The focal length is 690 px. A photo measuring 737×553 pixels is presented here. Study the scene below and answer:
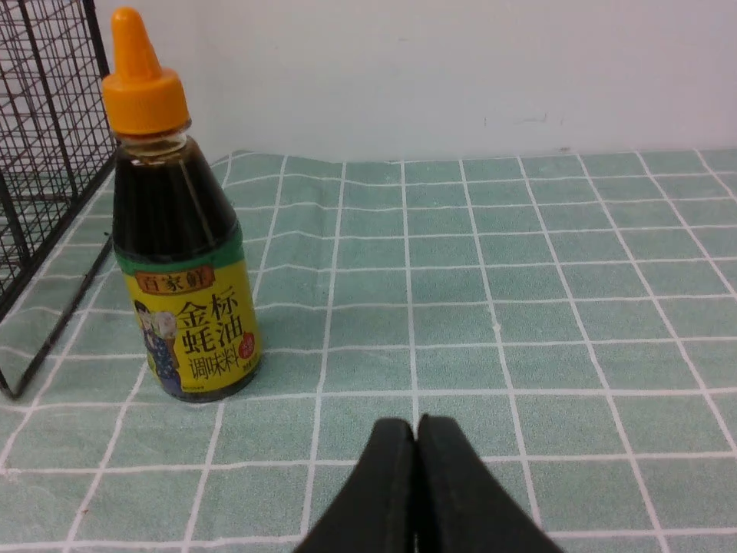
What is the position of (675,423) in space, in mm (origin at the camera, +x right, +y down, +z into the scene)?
(148, 71, 331)

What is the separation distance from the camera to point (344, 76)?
1.824 feet

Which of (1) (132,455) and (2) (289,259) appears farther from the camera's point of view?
(2) (289,259)

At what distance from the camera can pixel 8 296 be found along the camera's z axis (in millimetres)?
373

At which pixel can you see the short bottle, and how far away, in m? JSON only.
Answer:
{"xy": [182, 253], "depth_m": 0.309}

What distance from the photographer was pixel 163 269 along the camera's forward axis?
310 millimetres

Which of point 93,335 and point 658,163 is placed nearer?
point 93,335

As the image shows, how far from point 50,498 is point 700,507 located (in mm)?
284

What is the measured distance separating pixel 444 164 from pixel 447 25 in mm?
110

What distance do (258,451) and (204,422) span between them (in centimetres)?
3.6

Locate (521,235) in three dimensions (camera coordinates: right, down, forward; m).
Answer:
(0.107, -0.029, 0.483)

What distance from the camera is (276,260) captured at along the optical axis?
0.468m

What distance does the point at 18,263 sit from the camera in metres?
0.394

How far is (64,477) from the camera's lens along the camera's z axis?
32.5 centimetres

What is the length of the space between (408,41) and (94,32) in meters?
0.227

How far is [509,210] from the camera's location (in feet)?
1.686

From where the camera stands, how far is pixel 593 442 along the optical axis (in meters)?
0.323
